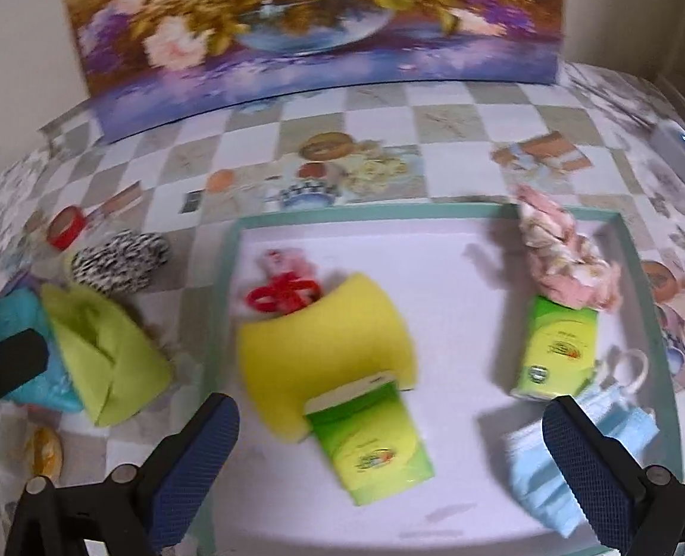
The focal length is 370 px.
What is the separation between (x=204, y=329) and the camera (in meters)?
0.257

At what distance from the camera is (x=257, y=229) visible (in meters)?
0.266

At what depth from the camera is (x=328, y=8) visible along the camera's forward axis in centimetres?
30.7

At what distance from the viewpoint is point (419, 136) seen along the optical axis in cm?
31.4

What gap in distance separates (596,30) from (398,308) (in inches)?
19.44

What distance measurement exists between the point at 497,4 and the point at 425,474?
0.431 meters

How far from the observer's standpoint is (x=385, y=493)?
167 millimetres

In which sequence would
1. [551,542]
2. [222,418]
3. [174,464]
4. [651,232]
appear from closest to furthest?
[174,464] → [222,418] → [551,542] → [651,232]

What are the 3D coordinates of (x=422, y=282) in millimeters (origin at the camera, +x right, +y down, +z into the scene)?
(54, 3, 244)

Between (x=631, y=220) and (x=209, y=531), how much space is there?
407mm

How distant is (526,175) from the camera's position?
0.916ft

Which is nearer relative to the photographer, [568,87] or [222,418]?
[222,418]

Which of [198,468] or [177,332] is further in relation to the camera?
[177,332]

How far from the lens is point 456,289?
0.238 meters

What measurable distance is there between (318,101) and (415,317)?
0.263 metres

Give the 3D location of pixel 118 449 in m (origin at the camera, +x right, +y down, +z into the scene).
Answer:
(-0.176, 0.128, 0.220)

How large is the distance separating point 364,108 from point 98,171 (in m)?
0.347

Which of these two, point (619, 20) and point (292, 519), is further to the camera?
point (619, 20)

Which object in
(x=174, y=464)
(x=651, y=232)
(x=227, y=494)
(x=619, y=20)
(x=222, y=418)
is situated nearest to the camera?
(x=174, y=464)

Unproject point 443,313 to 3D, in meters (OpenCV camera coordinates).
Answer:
(0.066, 0.023, 0.232)

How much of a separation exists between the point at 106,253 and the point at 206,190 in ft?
0.364

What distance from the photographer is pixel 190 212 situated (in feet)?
1.032

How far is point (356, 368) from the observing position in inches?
7.54
